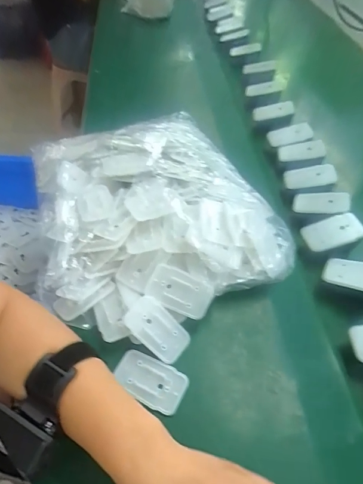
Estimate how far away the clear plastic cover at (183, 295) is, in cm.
37.5
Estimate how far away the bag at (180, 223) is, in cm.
45.4
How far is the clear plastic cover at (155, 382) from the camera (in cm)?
34.4
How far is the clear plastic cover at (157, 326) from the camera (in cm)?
36.3
